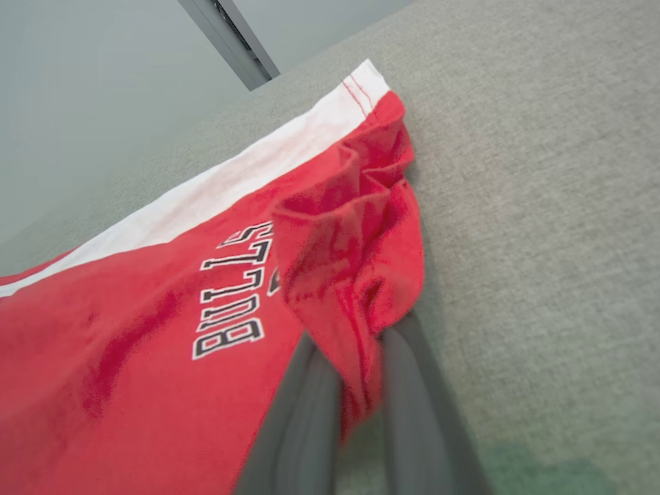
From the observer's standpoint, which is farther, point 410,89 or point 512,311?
point 410,89

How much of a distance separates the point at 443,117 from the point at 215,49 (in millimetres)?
498

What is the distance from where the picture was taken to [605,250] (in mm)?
90

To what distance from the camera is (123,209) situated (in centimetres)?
25.5

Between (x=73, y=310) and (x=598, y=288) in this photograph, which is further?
(x=73, y=310)

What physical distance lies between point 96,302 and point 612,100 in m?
0.231

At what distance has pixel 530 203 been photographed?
0.108 metres

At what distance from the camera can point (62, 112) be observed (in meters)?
0.586

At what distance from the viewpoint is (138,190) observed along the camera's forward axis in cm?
26.3

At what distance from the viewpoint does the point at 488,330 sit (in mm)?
95

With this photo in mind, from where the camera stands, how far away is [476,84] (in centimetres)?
15.1

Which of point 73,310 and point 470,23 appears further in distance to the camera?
point 470,23

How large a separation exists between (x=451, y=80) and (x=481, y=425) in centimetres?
15.3

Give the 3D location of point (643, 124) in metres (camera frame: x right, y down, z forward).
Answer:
(0.109, -0.043, 0.103)

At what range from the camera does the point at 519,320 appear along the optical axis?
0.092m

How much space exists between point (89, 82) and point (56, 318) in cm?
54.5

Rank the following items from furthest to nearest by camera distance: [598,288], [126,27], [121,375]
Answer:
[126,27], [121,375], [598,288]

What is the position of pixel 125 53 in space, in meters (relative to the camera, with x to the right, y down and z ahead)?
(-0.304, -0.289, 0.519)

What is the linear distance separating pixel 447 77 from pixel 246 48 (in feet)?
1.526

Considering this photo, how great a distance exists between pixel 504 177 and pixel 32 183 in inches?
34.49

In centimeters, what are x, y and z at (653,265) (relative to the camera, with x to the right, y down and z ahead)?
(9.0, 0.5, 8.2)

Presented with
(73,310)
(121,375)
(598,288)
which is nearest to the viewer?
(598,288)

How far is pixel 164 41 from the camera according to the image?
1.666 feet
